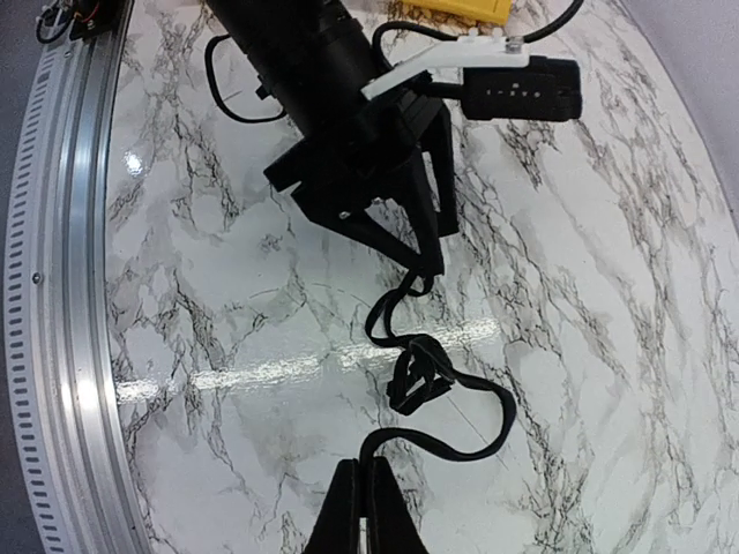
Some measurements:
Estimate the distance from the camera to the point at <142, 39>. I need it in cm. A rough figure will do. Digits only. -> 34
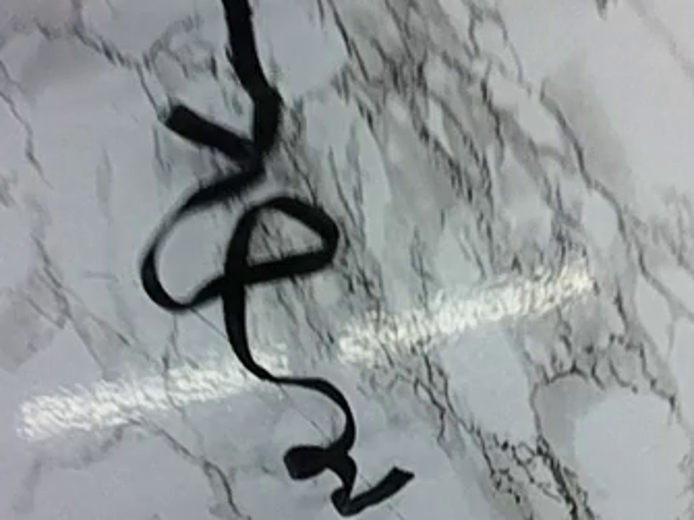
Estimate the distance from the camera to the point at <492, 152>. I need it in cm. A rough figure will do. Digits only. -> 24
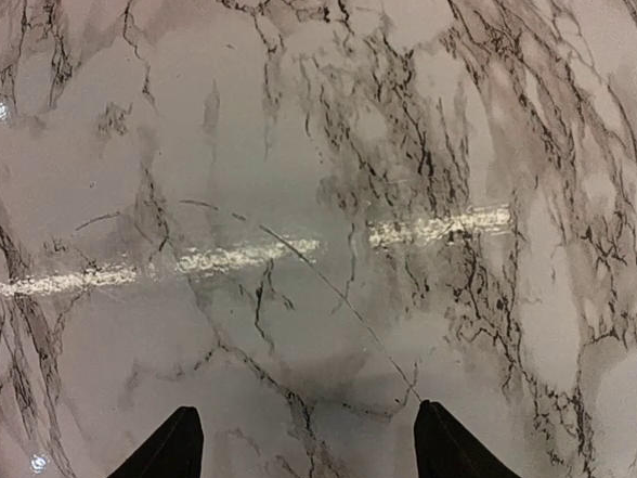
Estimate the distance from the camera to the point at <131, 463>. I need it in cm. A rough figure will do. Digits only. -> 6
